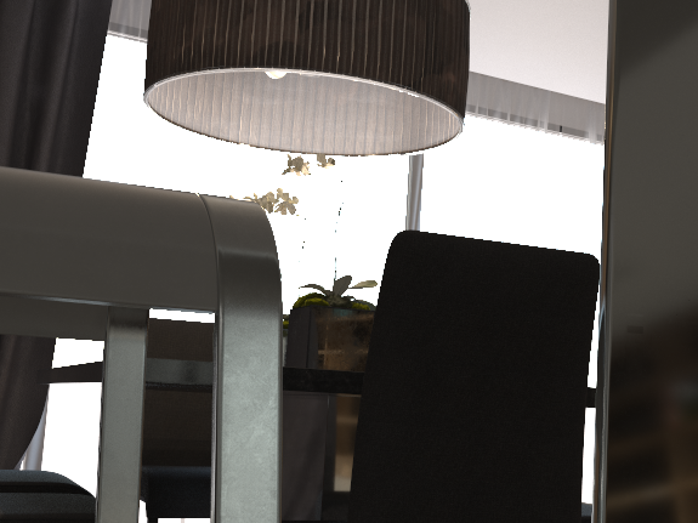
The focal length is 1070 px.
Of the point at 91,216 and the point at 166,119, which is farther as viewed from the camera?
the point at 166,119

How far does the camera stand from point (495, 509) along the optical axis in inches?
64.4

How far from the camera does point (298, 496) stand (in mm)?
2338

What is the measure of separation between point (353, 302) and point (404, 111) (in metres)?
0.54

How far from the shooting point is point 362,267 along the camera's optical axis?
5.77m

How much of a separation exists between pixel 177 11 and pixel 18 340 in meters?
2.77

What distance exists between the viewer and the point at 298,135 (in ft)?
9.60

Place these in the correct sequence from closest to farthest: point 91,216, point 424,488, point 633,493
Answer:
point 633,493
point 91,216
point 424,488

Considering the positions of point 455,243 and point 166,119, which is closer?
point 455,243

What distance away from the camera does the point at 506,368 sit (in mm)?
1646

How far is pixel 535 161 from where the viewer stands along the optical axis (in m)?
6.32

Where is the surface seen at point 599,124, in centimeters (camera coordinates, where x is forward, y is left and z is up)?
(664, -158, 87)

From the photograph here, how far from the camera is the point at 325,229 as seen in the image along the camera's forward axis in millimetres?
5680

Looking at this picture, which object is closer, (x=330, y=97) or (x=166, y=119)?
(x=330, y=97)

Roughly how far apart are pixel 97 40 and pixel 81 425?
70.1 inches

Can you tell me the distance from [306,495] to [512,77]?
12.6ft

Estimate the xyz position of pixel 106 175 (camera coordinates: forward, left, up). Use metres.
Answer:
(5.27, 1.15, 0.41)

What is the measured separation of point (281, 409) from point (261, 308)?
46mm

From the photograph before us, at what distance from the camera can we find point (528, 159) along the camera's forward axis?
20.8ft

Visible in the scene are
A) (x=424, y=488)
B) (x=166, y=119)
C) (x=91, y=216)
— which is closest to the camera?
(x=91, y=216)

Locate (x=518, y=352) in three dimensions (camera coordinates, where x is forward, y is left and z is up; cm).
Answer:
(165, -27, -14)

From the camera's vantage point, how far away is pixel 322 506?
219 cm

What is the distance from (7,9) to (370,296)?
227 centimetres
